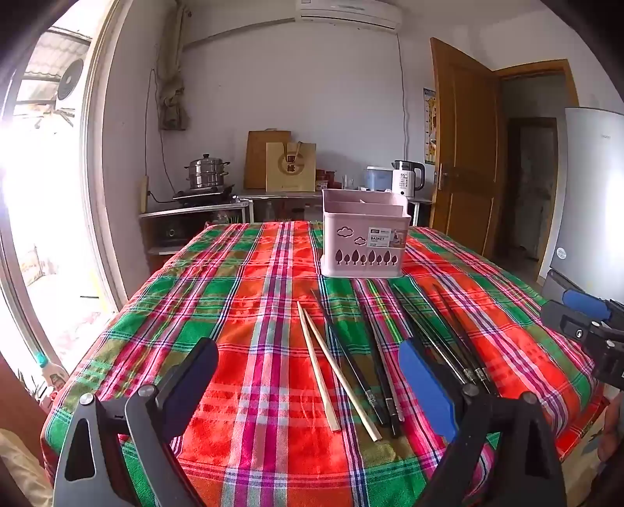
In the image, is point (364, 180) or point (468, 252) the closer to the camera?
point (468, 252)

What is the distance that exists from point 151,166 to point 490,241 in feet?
8.650

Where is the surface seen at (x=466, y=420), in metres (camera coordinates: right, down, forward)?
(0.047, 0.044, 0.050)

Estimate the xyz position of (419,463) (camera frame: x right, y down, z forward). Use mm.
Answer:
(81, 141, 121)

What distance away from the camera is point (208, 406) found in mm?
169

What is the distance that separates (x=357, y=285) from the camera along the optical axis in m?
0.376

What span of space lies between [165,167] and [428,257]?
5.786ft

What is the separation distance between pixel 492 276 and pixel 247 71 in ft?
6.352

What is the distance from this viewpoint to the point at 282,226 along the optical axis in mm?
690

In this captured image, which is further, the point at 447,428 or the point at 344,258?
the point at 344,258

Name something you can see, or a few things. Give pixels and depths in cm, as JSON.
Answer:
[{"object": "steel pot", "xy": [207, 174], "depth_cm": 130.0}]

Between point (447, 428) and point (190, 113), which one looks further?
point (190, 113)

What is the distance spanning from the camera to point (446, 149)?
1.199 m

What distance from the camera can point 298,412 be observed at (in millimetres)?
175

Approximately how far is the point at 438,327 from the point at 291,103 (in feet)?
5.781

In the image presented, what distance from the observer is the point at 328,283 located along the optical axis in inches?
14.83

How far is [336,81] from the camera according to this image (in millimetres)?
1358

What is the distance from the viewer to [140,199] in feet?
3.844
